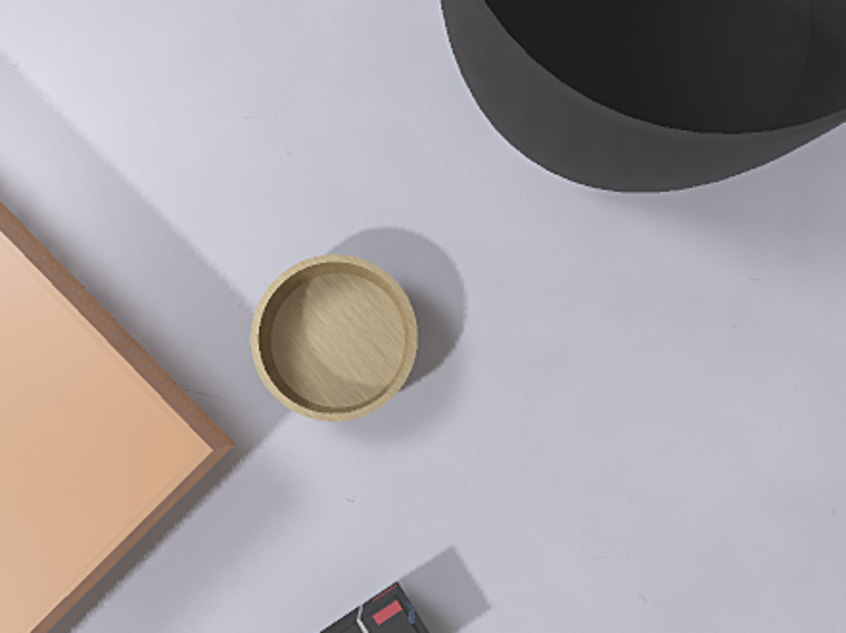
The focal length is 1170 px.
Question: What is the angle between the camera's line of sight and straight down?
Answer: 4°

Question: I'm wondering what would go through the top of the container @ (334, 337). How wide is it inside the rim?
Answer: 5.3 centimetres

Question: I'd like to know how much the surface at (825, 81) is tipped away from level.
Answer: 83°

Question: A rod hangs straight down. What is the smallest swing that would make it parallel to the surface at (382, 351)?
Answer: 90°

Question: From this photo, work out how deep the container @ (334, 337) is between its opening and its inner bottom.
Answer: 2.2 centimetres

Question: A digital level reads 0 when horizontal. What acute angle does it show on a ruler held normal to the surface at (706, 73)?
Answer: 90°

